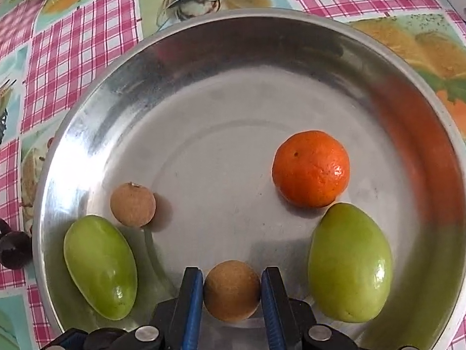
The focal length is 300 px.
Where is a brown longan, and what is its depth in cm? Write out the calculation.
Position in the image: (133, 205)
Edge pixels: (126, 226), (139, 185)
Apparent size = √((139 - 126)² + (226 - 185)²) = 43 px
Actual size ≈ 2.2 cm
Depth = focal length × actual size / apparent size = 300 × 2.2 / 43 = 15.3 cm
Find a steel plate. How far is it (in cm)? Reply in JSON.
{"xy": [111, 116], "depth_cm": 17.1}
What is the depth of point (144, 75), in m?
0.17
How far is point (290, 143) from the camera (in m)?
0.14
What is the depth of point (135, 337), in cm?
7.5
